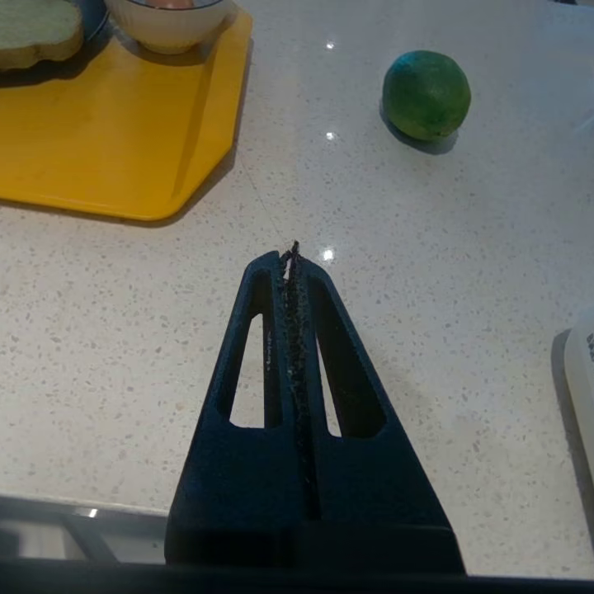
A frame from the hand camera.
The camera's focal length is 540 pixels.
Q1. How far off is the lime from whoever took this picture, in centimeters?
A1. 41.2 centimeters

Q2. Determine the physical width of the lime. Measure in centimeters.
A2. 6.9 centimeters

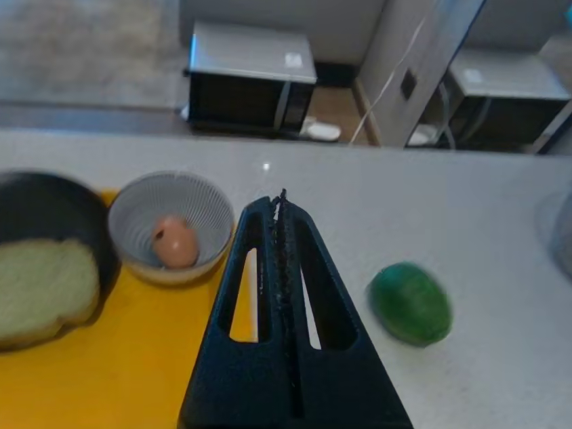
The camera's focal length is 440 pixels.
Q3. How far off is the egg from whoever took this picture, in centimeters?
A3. 40.1 centimeters

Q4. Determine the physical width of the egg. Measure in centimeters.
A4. 4.2 centimeters

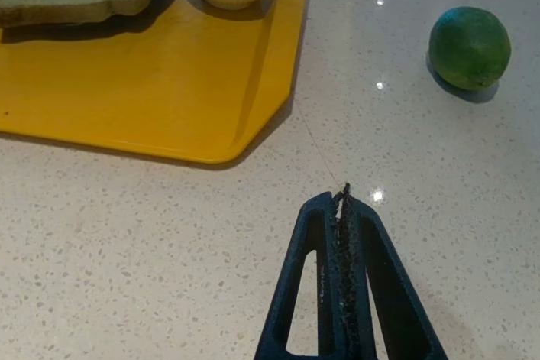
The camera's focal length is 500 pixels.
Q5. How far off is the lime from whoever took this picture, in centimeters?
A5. 41.1 centimeters

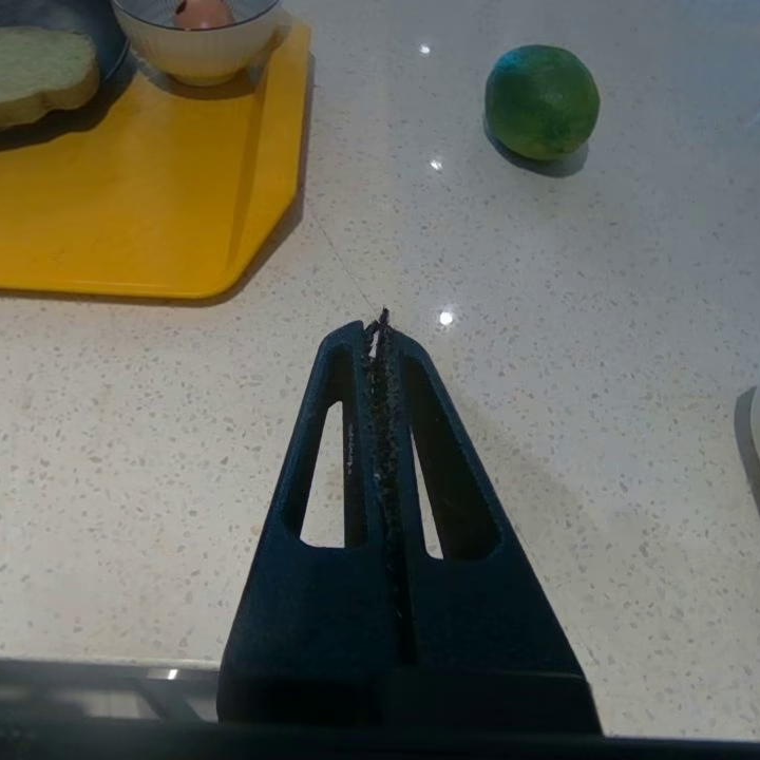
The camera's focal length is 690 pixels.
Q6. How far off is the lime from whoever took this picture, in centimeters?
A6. 40.7 centimeters

